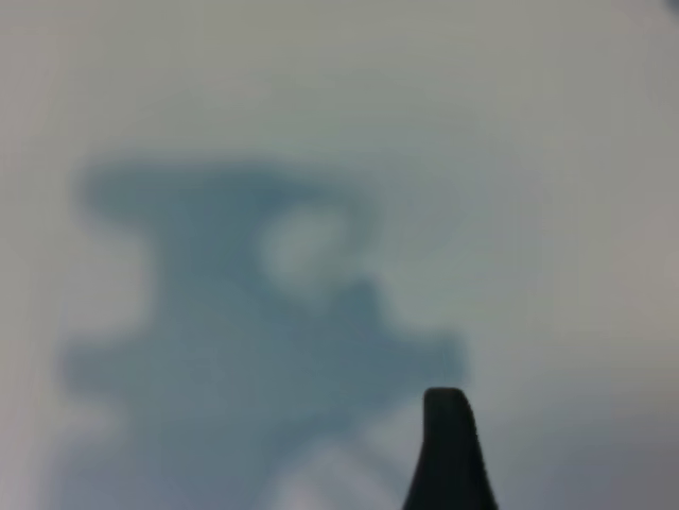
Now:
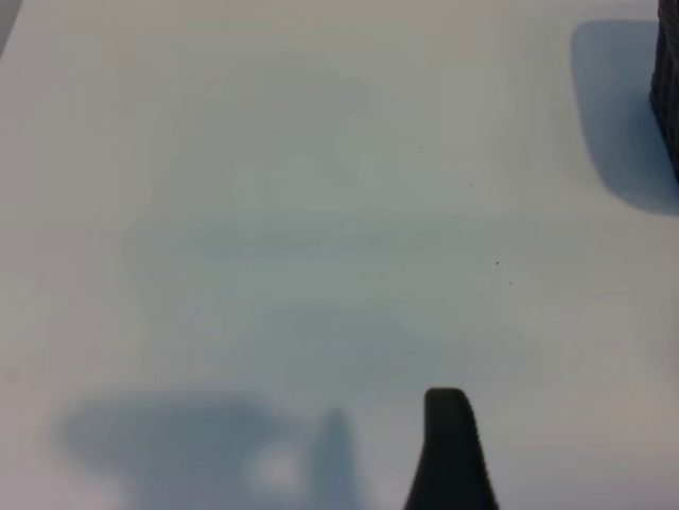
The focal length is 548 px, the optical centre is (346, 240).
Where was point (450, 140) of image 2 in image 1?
out of view
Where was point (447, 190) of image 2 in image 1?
[479, 57]
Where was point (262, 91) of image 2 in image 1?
out of view
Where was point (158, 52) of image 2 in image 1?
out of view
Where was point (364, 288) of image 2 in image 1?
[373, 189]
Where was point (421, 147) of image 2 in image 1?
out of view
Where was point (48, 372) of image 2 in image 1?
[16, 290]
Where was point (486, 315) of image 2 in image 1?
[516, 221]
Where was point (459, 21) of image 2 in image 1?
out of view
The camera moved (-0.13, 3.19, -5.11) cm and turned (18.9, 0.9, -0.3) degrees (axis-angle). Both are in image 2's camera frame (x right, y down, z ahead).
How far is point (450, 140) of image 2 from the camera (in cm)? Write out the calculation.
In image 1: out of view, so can't triangulate
Estimated depth ≈ 33.8 cm
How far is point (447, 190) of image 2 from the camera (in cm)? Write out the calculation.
In image 1: (479, 57)
Lens distortion: small
With the camera's turn undone = (479, 57) rotated by (-18.9, -0.9, 0.3) degrees = (464, 245)
Shift in y = 245 − 190 = 55 px
Pixels from centre = 245 − 240 = 5 px
Depth = (focal length × move down − pixels from centre × move ahead) / shift = (548 × 3.19 − 5 × (-5.11)) / 55 = (1748.12 − (-25.55)) / 55 = 1773.67 / 55 = 32.2 cm
